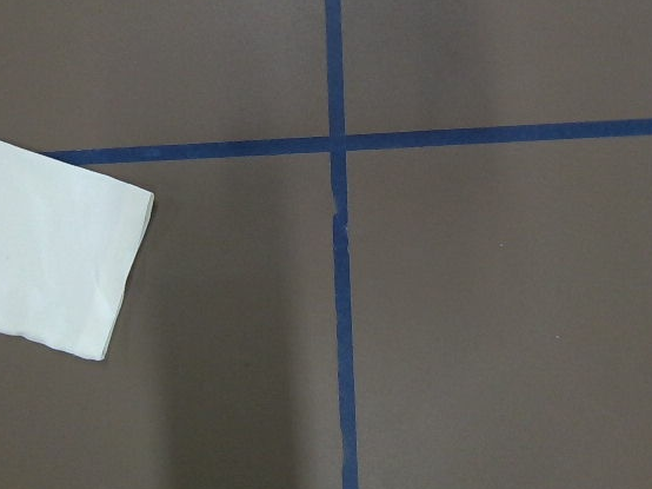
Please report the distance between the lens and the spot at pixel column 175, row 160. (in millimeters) approx. 350 millimeters
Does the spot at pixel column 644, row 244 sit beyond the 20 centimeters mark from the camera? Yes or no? yes
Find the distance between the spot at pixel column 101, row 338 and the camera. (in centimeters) approx. 35.3 centimeters
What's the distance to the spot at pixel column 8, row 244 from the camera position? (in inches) approx. 14.1 inches
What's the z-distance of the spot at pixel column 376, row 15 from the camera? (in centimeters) approx. 34.1 centimeters
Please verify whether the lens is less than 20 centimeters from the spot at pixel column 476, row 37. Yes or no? no
